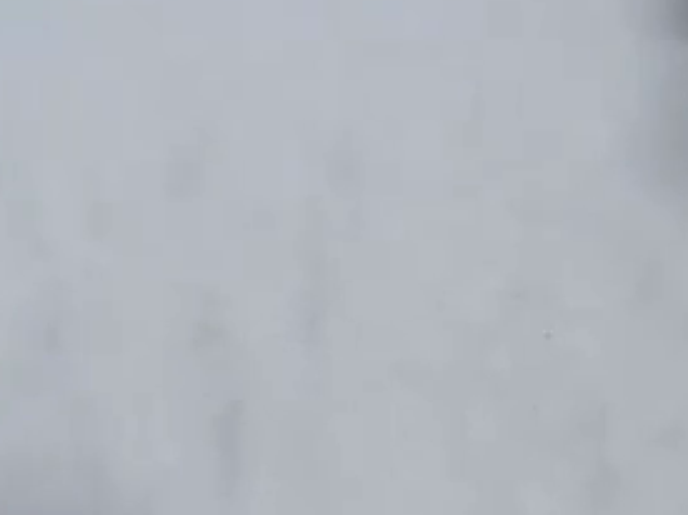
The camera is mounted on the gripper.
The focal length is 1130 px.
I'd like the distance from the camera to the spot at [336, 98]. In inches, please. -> 8.5 inches.
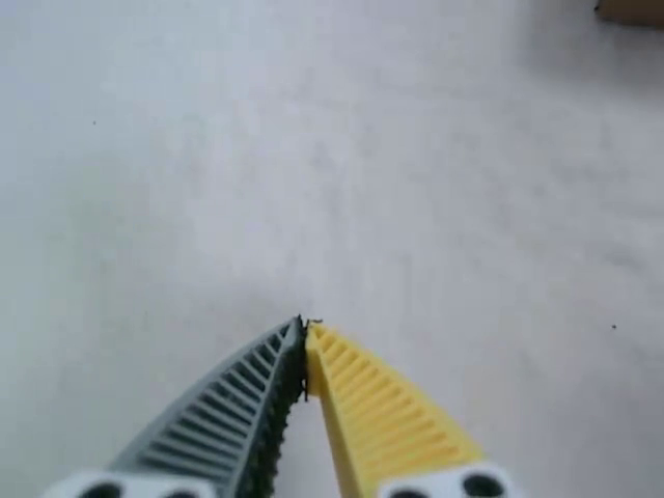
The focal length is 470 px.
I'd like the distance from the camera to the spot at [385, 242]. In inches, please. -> 6.5 inches.
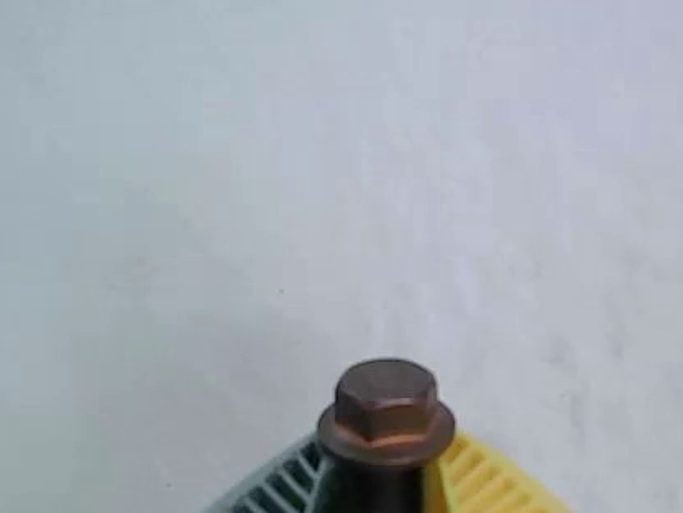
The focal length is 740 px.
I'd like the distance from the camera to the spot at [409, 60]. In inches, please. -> 11.1 inches.
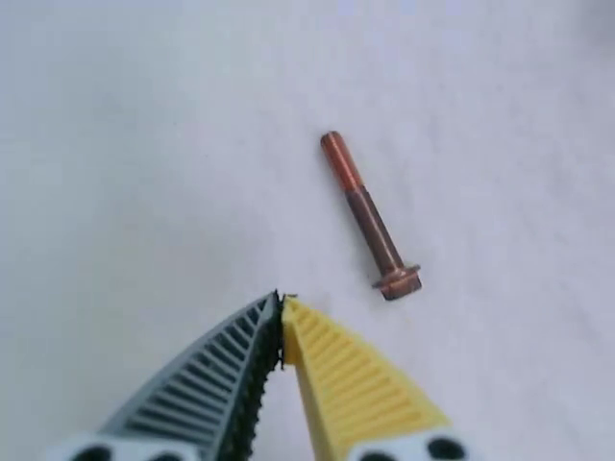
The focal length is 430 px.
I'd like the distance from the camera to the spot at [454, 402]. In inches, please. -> 6.8 inches.
